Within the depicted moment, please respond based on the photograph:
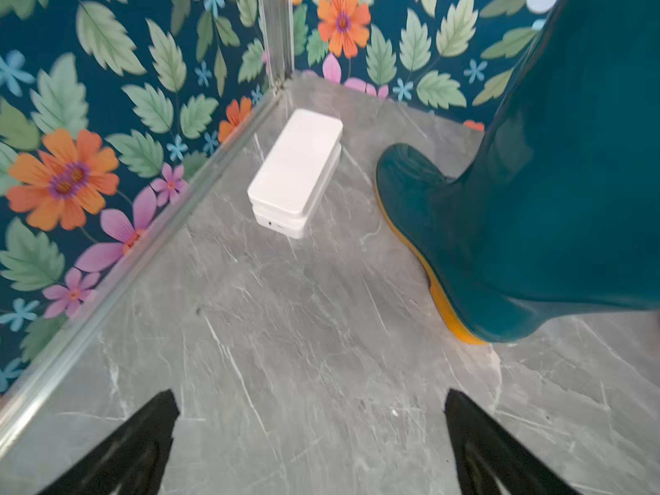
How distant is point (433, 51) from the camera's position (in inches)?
15.83

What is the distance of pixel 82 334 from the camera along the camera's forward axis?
0.944 feet

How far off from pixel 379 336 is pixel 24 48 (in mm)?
390

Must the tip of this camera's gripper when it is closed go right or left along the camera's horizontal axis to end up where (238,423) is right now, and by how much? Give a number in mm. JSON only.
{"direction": "left", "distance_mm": 81}

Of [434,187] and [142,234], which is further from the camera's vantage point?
[142,234]

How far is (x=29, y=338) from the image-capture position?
10.94 inches

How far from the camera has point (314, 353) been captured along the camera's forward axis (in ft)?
0.93

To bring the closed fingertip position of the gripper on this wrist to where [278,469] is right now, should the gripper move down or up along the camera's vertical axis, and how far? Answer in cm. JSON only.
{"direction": "down", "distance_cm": 13.1}

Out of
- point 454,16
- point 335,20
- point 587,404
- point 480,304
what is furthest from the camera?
point 335,20

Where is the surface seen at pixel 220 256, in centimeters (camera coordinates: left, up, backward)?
(13.4, -1.0, -33.0)

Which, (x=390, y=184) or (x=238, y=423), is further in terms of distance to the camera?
(x=390, y=184)

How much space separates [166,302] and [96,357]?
82mm

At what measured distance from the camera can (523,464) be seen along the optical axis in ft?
0.21

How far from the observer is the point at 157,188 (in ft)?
1.23

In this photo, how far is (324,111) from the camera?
0.46 metres

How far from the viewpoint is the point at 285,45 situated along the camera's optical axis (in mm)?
472

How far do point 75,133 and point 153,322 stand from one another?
197 mm

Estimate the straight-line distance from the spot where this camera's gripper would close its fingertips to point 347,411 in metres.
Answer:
0.19

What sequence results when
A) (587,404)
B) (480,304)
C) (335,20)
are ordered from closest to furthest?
(480,304)
(587,404)
(335,20)

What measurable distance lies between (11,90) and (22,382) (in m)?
0.26

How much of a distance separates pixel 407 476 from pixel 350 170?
0.33 meters

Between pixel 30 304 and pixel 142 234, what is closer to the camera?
pixel 30 304

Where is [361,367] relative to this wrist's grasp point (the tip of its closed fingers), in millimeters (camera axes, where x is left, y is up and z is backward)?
(-35, -62, -185)

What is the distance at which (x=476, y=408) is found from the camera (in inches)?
3.20

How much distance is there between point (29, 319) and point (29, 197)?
12.3 centimetres

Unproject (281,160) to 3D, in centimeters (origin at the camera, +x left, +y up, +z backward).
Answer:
(5.9, 9.6, -32.5)

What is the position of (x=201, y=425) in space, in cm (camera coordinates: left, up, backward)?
(11.9, -15.5, -25.1)
